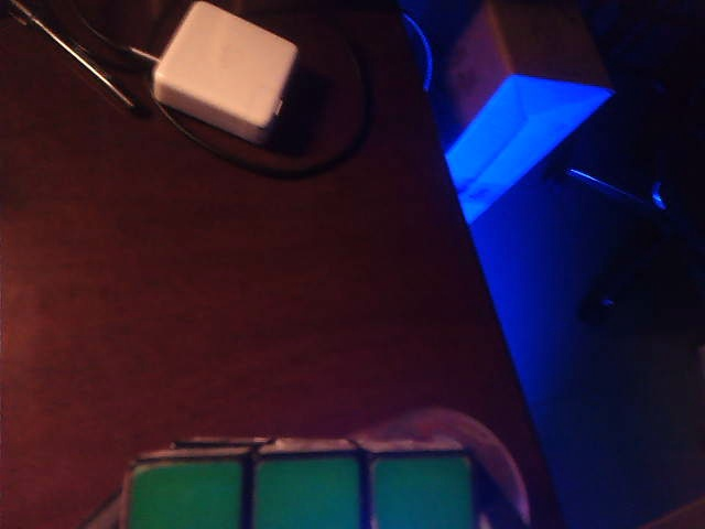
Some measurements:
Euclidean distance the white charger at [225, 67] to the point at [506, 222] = 48 in.
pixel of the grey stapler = No grey stapler in view.
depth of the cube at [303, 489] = 3 in.
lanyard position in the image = Not in view.
